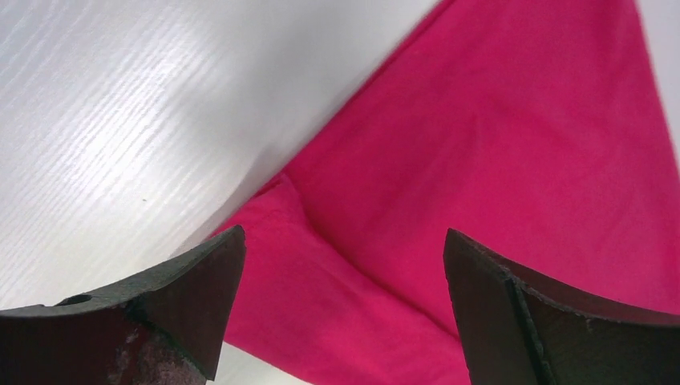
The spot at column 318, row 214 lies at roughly 8 in from the camera.
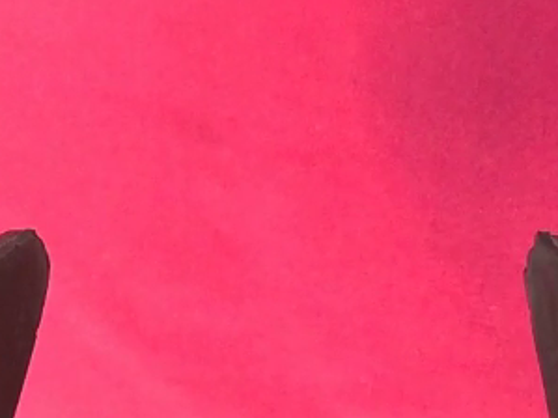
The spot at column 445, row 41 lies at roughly 8 in from the camera.
